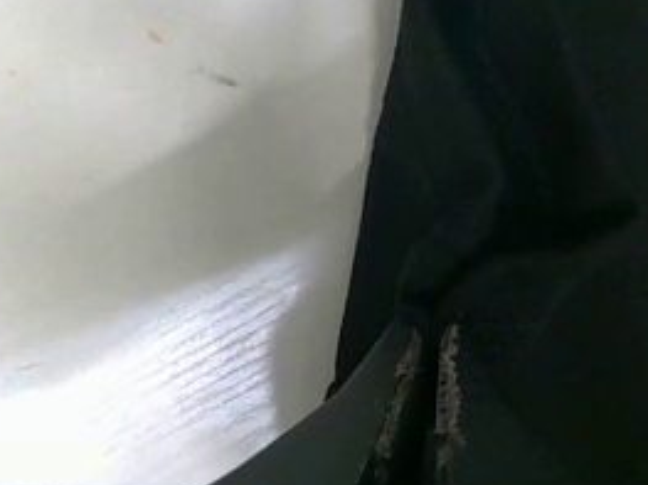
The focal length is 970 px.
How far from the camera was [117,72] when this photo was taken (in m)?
0.151

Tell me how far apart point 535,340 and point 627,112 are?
0.047 metres

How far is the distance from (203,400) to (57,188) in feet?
0.146

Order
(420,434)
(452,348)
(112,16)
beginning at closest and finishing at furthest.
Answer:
(420,434), (452,348), (112,16)

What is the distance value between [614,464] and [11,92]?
5.34 inches

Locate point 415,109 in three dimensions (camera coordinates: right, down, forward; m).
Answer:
(0.016, -0.023, 0.167)

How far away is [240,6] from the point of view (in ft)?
0.503

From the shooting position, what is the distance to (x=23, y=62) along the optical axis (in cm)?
14.7

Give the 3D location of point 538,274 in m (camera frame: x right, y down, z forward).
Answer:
(0.041, 0.006, 0.180)

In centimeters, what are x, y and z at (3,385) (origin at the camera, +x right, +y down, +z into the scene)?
(-5.0, 2.2, 16.2)

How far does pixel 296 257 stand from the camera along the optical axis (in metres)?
0.170

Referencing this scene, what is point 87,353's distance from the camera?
0.539 ft

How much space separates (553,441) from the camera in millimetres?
194

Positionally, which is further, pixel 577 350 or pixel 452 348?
pixel 577 350

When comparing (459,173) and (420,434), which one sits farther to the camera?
(459,173)

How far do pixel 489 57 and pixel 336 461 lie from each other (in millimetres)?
100

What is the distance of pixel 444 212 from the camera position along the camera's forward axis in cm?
17.4

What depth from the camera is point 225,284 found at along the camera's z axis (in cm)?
16.7

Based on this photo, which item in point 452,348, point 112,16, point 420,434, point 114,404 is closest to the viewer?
point 420,434

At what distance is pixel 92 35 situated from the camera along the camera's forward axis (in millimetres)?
149

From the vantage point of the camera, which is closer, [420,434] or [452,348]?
[420,434]

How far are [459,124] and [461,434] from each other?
0.085 m
